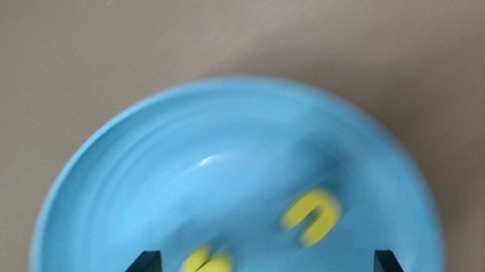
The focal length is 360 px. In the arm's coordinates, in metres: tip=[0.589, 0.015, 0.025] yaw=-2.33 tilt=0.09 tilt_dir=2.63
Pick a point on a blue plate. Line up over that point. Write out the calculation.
Blue plate: at (205, 164)
Where the gripper would land: (271, 230)
Gap right in the image ≈ -0.033 m
Gap up in the image ≈ 0.036 m
Image right, in the arm's axes = (cos(yaw), sin(yaw)) = (cos(-2.33), sin(-2.33)) = (-0.688, -0.725)
Image up, in the arm's axes = (-sin(yaw), cos(yaw)) = (0.725, -0.688)
Move = gap right · image right + gap up · image up = -0.033 · (-0.688, -0.725) + 0.036 · (0.725, -0.688) = (0.049, -0.001) m
Target = tip + move = (0.589, 0.015) + (0.049, -0.001) = (0.638, 0.014) m
Distance to move = √(0.049² + (-0.001)²) = 0.049 m
Lined up before moving (within 0.02 m)? 0.049 ≥ 0.02, so no
